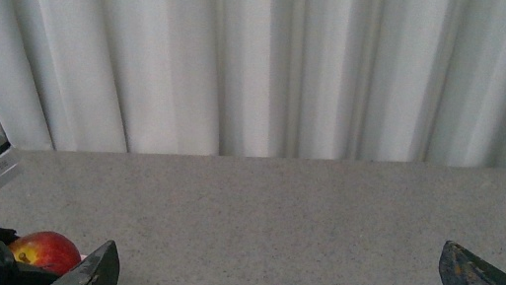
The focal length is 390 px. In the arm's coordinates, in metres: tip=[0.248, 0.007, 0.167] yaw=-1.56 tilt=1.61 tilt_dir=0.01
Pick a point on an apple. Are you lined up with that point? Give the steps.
Apple: at (46, 249)
Going straight down, the gripper lands: below the image
Offset right in the image ≈ -0.188 m
Offset up in the image ≈ 0.199 m
Image right, in the arm's axes = (cos(yaw), sin(yaw)) = (cos(-1.56), sin(-1.56)) = (0.011, -1.000)
Image up, in the arm's axes = (-sin(yaw), cos(yaw)) = (1.000, 0.011)
Move = offset right · image right + offset up · image up = -0.188 · (0.011, -1.000) + 0.199 · (1.000, 0.011) = (0.197, 0.190) m
Target = tip + move = (0.248, 0.007) + (0.197, 0.190) = (0.445, 0.197) m
Length of the move = √(0.197² + 0.190²) = 0.274 m
Lined up (within 0.02 m)? 0.274 ≥ 0.02, so no
